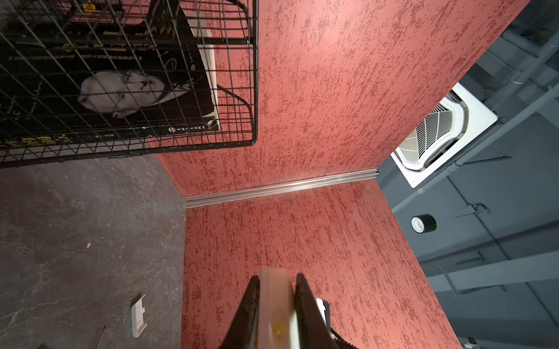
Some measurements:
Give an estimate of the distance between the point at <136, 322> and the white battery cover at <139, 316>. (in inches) around 0.7 inches
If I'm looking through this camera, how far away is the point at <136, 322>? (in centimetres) around 37.0 centimetres
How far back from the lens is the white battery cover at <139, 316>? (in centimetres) around 38.6 centimetres
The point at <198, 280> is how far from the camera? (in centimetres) around 72.6 centimetres
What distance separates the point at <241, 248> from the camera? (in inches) around 31.3 inches
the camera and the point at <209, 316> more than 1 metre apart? no
